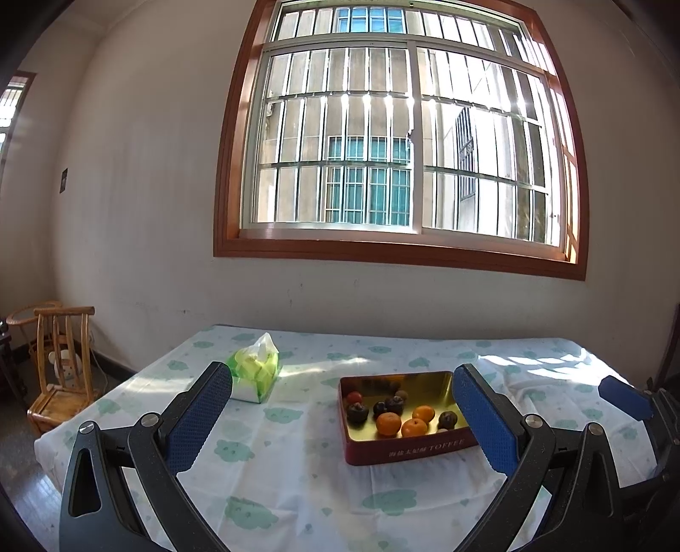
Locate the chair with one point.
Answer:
(62, 370)

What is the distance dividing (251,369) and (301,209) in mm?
813

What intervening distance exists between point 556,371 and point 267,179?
1301mm

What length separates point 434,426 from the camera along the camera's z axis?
389mm

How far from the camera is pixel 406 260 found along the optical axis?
0.845m

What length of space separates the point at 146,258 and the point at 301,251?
2.675 feet

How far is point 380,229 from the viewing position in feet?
3.108

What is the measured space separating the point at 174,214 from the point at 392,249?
0.923 m

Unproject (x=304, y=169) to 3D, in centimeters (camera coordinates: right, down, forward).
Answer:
(-16.1, -52.4, 106.1)

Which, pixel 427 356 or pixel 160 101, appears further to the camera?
pixel 160 101

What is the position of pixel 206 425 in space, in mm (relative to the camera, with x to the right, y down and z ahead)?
(-53, 53, 82)

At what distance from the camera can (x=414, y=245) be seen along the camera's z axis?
82.8 cm

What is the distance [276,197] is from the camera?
110.0 cm

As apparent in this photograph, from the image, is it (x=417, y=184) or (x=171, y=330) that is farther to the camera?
(x=171, y=330)

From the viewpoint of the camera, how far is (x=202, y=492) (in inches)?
8.61

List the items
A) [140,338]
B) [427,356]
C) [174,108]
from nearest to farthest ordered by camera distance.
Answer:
[427,356] → [174,108] → [140,338]

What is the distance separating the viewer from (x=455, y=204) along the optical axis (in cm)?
100.7

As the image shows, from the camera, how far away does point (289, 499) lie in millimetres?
239
